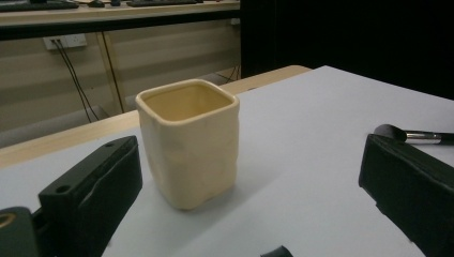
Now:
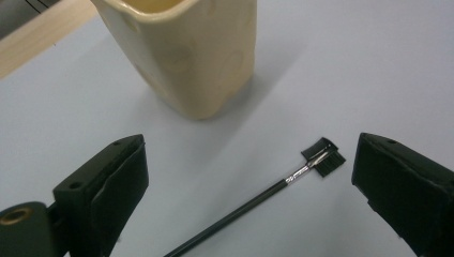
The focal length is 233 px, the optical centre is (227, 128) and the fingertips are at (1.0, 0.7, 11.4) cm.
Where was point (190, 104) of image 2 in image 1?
[177, 192]
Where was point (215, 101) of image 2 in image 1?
[198, 194]
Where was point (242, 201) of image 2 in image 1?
out of view
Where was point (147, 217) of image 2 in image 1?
out of view
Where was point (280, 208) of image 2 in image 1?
out of view
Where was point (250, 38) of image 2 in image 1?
[231, 153]
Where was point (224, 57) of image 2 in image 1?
[209, 161]
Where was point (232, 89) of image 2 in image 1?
[214, 190]
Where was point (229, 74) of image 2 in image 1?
[212, 176]
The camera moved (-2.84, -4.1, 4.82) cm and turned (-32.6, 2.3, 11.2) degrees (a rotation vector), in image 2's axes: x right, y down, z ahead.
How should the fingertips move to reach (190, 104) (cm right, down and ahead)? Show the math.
In image 1: (177, 192)
Lens distortion: small
Corrected for the turn = (177, 192) rotated by (32.6, -2.3, -11.2) degrees = (167, 66)
Shift in y = 66 − 104 = -38 px
Pixels from centre = 66 − 128 = -62 px
Depth = (focal length × move down − pixels from centre × move ahead) / shift = (233 × (-4.1) − (-62) × 4.82) / (-38) = (-955.3 − (-298.84)) / (-38) = -656.46 / (-38) = 17.3 cm
Right of the camera = (x − centre x) × depth / focal length = (190 − 227) × 17.3 / 233 = -2.7 cm
Down from the camera = (y − centre y) × depth / focal length = (104 − 128) × 17.3 / 233 = -1.8 cm
From the fingertips = (right, down, depth) − fingertips = (-2.7, -1.8, 17.3) − (1.0, 0.7, 11.4) = (-3.7, -2.5, 5.9) cm
Would closing now pinch that exact spot? no
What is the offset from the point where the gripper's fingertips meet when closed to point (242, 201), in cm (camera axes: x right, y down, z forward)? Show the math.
In image 1: out of view, so can't triangulate
Depth ≈ 17.3 cm
Right of the camera = (x − centre x) × depth / focal length = (242 − 227) × 17.3 / 233 = 1.1 cm
Down from the camera = (y − centre y) × depth / focal length = (201 − 128) × 17.3 / 233 = 5.4 cm
From the fingertips = (right, down, depth) − fingertips = (1.1, 5.4, 17.3) − (1.0, 0.7, 11.4) = (0.1, 4.7, 5.9) cm
Would closing now pinch that exact spot? no
